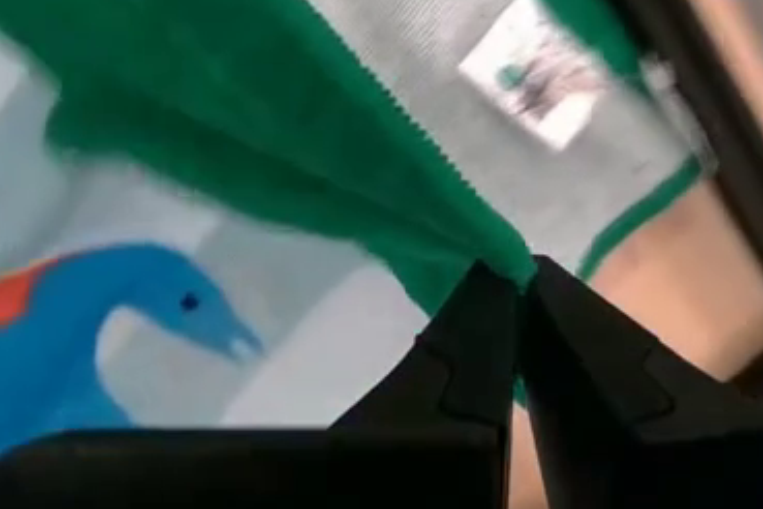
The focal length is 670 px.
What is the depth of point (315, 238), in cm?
22.4
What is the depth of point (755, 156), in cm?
23.2
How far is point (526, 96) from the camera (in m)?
0.22
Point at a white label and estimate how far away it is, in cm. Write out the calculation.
Location: (530, 69)
Opposite edges: (492, 27), (586, 121)
Size in pixels = √((586 − 492)² + (121 − 27)²) = 133 px
Actual size ≈ 4.5 cm
Depth = focal length × actual size ÷ size in pixels = 670 × 4.5 ÷ 133 = 22.7 cm
